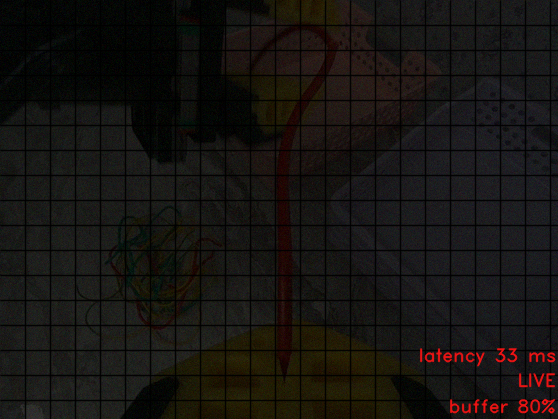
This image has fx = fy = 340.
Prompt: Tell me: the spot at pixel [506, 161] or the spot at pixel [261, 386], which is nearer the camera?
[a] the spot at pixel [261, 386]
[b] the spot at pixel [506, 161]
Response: a

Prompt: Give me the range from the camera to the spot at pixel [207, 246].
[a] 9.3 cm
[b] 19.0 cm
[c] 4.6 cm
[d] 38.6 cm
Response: d

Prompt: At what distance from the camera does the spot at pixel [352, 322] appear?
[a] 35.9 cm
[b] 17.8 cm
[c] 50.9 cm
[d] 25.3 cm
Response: a

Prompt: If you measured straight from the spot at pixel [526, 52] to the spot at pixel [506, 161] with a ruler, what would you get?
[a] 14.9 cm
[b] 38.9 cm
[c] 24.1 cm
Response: a

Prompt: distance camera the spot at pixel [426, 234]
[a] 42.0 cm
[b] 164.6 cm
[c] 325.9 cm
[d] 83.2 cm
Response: a

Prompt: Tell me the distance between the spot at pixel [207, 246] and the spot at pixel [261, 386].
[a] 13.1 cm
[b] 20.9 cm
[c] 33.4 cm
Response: c

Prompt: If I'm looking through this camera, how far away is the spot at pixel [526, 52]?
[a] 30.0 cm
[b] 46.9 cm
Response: b

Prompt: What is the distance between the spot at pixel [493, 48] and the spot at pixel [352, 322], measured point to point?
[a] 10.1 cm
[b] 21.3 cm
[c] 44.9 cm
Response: c

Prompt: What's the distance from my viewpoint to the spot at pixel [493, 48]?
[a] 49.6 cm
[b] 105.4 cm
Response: a

